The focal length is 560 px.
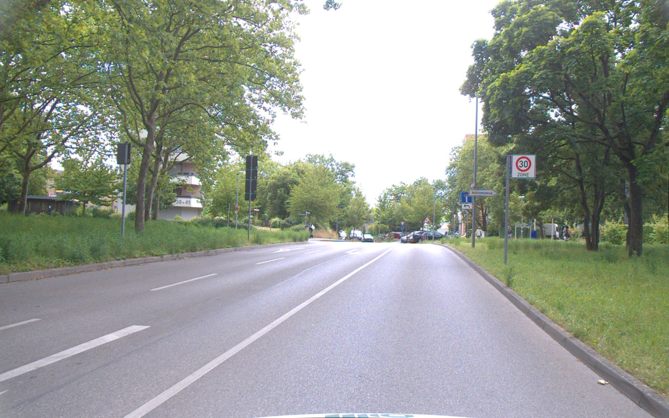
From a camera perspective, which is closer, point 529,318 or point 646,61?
point 529,318

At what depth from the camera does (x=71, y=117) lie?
125 feet

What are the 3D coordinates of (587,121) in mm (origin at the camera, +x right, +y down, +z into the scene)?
(10513, -3391, 23871)

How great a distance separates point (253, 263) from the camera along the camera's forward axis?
54.1 ft

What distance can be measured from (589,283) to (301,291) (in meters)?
5.61

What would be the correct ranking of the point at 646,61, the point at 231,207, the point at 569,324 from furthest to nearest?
the point at 231,207, the point at 646,61, the point at 569,324

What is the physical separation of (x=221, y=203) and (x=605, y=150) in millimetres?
42237

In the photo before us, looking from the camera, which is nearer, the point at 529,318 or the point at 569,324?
the point at 569,324

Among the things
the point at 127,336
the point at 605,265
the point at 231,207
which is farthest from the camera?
the point at 231,207

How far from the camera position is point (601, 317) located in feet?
25.0

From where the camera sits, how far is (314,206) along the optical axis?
214 feet

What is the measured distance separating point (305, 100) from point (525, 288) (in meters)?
15.2

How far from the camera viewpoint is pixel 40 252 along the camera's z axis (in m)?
13.2

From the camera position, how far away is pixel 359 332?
722cm

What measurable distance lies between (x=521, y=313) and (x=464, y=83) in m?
13.4

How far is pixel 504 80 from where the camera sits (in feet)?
56.6

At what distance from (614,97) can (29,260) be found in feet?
51.8

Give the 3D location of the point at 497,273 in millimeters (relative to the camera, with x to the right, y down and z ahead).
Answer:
(3661, 1507, 13120)

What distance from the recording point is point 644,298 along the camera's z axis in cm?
896

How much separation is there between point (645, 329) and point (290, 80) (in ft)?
61.4

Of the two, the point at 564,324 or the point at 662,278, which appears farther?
the point at 662,278

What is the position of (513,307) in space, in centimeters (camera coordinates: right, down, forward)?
(291, 162, 941)

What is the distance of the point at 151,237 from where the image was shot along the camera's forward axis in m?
18.0
